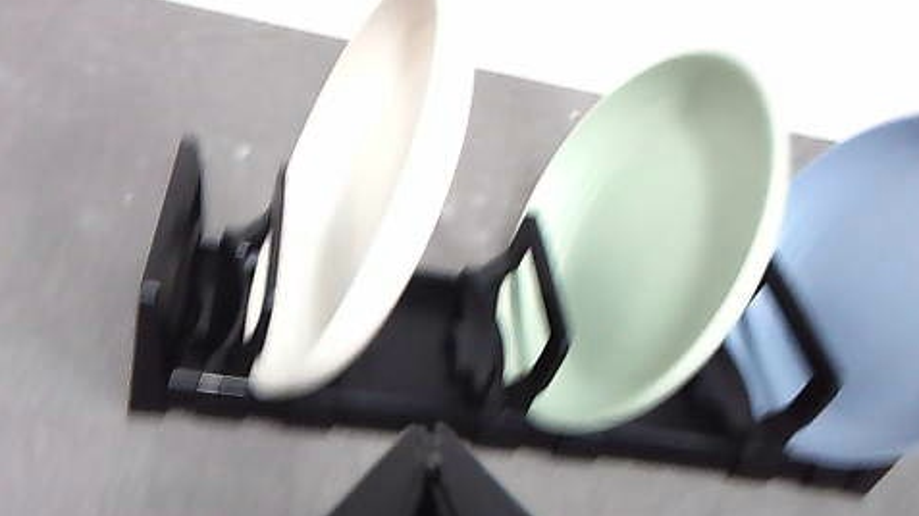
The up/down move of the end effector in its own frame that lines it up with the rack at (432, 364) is 14.2 centimeters down.
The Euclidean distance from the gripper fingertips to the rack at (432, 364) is 35.8 centimeters.
